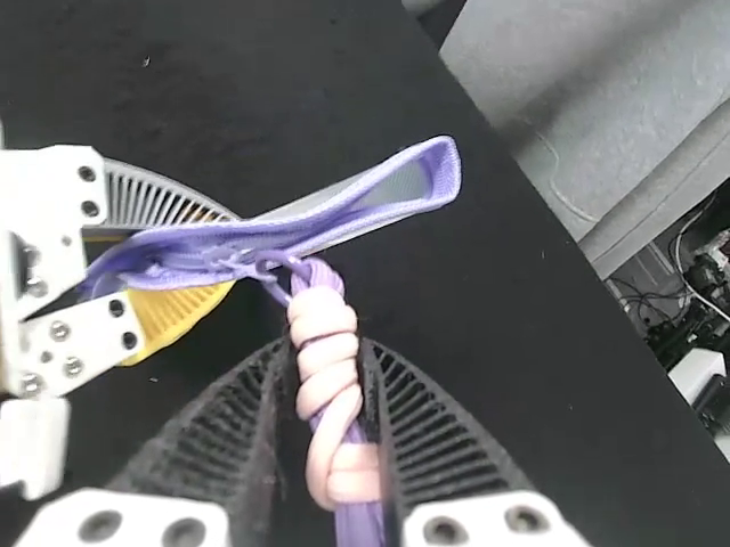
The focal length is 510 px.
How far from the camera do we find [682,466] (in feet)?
1.252

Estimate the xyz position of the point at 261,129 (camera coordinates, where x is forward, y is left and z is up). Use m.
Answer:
(0.352, 0.076, 0.099)

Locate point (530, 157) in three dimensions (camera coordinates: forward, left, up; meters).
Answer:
(0.620, -0.190, 0.140)

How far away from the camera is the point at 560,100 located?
1.879 ft

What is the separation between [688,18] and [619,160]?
0.143 meters

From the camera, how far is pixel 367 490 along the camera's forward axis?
0.106 meters

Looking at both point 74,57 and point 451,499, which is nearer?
point 451,499

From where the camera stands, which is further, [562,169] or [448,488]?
[562,169]

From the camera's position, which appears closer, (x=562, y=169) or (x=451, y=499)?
(x=451, y=499)

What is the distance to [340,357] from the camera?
0.126 m

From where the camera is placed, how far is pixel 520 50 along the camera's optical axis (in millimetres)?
568

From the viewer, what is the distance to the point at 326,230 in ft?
0.538

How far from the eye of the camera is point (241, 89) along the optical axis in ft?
1.165

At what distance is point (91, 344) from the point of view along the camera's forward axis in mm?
161

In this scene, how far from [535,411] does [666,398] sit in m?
0.118

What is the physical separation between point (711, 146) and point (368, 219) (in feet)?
1.697

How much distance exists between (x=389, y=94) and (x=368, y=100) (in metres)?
0.019
